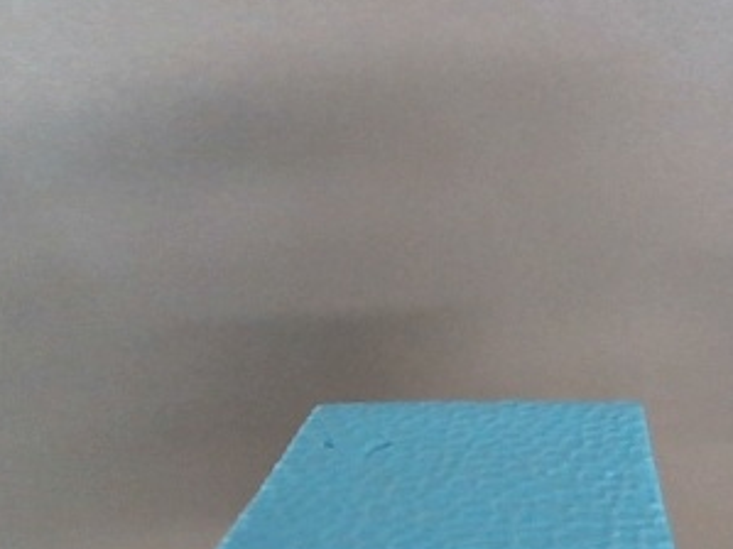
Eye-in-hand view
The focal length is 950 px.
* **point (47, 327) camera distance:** 33.3 cm
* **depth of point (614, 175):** 28.0 cm
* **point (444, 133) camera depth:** 28.8 cm
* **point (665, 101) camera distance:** 27.1 cm
